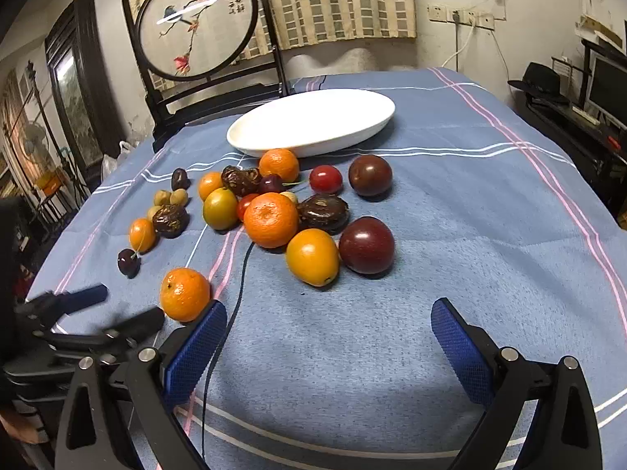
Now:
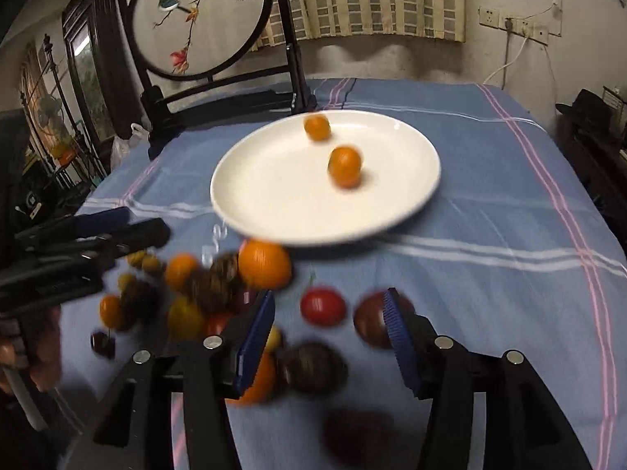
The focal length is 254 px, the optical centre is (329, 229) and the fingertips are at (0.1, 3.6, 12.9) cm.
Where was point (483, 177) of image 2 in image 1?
[433, 117]
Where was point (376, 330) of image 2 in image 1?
[366, 175]
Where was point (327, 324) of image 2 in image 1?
[331, 188]
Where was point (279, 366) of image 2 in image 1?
[300, 212]
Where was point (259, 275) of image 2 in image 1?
[276, 168]
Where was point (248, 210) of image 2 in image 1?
[260, 140]
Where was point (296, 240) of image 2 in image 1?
[301, 144]
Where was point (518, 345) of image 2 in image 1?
[477, 191]
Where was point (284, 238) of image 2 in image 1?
[292, 144]
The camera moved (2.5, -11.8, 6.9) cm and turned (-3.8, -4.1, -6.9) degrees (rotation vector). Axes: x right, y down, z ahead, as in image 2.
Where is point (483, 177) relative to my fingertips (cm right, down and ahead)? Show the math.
Same point in image 1: (433, 117)
Lens distortion: too large to triangulate
Depth by eye ≈ 26.2 cm
Right of the camera ≈ 18.7 cm
Down from the camera ≈ -6.3 cm
Offset = (right, down, depth) − fingertips = (18.7, -6.3, 26.2) − (0.1, 3.6, 12.9) = (18.6, -9.9, 13.3) cm
Between the fingers? no
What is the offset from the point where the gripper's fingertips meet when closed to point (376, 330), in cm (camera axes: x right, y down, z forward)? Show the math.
Same point in image 1: (366, 175)
Lens distortion: small
Corrected for the turn = (366, 175) rotated by (3.8, 4.1, 6.9) degrees = (393, 162)
Parallax in y = 162 − 330 = -168 px
Pixels from centre = 162 − 229 = -67 px
Depth = (focal length × move down − pixels from centre × move ahead) ÷ parallax = (254 × (-11.8) − (-67) × 6.9) ÷ (-168) = (-2997.2 − (-462.3)) ÷ (-168) = -2534.9 ÷ (-168) = 15.1 cm
Right of the camera ≈ 3.0 cm
Down from the camera ≈ 6.5 cm
Offset = (right, down, depth) − fingertips = (3.0, 6.5, 15.1) − (0.1, 3.6, 12.9) = (2.9, 2.9, 2.2) cm
Between the fingers? no
